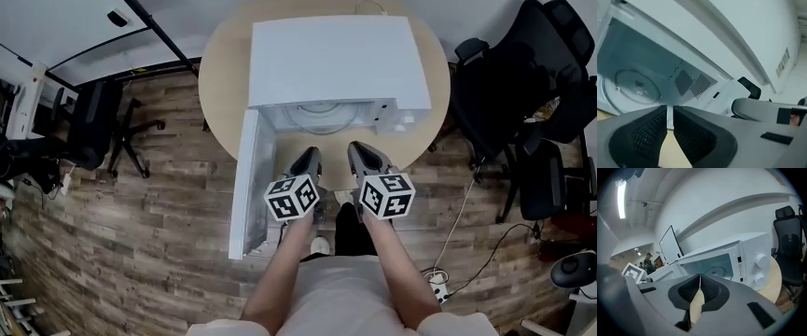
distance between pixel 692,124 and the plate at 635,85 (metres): 0.293
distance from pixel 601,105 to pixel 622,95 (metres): 0.069
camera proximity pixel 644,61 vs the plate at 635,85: plate at 635,85
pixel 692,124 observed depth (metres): 0.088
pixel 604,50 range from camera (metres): 0.204
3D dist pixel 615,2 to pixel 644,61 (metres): 0.329
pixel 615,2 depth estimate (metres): 0.072
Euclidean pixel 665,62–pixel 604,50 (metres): 0.264
